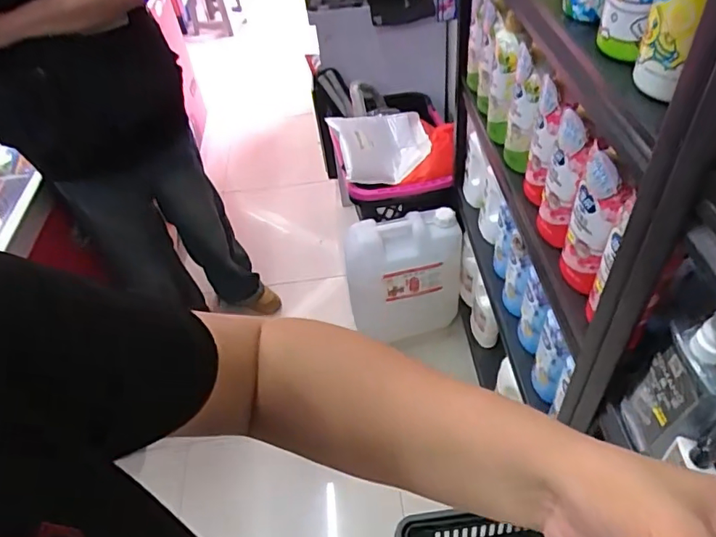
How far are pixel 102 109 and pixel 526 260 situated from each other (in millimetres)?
1040

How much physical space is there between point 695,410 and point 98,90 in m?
1.339

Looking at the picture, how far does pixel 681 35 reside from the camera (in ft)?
1.630

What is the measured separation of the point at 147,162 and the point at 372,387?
1.277 metres

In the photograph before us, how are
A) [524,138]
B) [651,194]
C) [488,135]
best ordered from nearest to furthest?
[651,194] → [524,138] → [488,135]

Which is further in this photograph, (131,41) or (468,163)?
(468,163)

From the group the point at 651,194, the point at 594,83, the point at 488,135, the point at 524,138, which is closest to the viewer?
the point at 651,194

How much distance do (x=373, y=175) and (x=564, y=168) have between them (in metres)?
1.054

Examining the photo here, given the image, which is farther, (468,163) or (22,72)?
(468,163)

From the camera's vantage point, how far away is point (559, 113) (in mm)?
824

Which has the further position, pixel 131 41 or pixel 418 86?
pixel 418 86

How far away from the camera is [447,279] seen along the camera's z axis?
5.395ft

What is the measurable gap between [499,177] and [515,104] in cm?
25.4

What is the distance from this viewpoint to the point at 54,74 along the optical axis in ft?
4.059

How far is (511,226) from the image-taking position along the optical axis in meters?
1.186

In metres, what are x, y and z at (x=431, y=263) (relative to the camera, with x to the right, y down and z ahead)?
(0.218, -0.016, 1.570)

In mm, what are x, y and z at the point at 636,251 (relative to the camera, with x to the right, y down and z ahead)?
(299, -18, 553)

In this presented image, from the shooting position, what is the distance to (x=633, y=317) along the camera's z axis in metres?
0.599

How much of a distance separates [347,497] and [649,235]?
122.7cm

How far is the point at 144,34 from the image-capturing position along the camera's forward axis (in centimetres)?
130.0

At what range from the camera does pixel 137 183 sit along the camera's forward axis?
4.723 ft

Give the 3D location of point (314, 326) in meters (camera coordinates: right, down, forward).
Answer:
(-0.032, 0.043, 0.404)

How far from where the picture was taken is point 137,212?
56.80 inches
